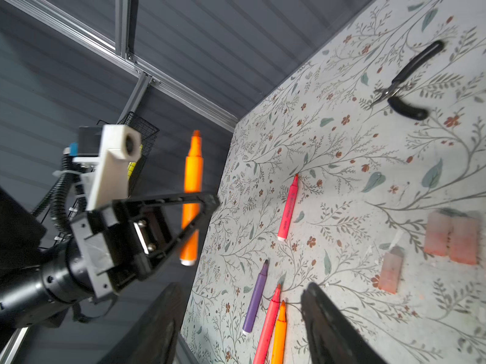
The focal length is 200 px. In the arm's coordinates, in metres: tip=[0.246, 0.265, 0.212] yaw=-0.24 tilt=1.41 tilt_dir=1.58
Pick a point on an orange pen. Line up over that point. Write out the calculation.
Orange pen: pixel (193, 162)
Where the gripper would land: (437, 343)
Gap right in the picture ≈ -0.044 m
Gap up in the picture ≈ 0.118 m
Picture right, in the arm's axes = (cos(yaw), sin(yaw)) = (cos(-0.24), sin(-0.24)) = (0.971, -0.238)
Picture up, in the arm's axes = (-sin(yaw), cos(yaw)) = (0.238, 0.971)
Move = gap right · picture right + gap up · picture up = -0.044 · (0.971, -0.238) + 0.118 · (0.238, 0.971) = (-0.015, 0.125) m
Target = tip + move = (0.246, 0.265) + (-0.015, 0.125) = (0.231, 0.390) m
Length of the move = √((-0.015)² + 0.125²) = 0.126 m
Already lined up (within 0.02 m)? 0.126 ≥ 0.02, so no
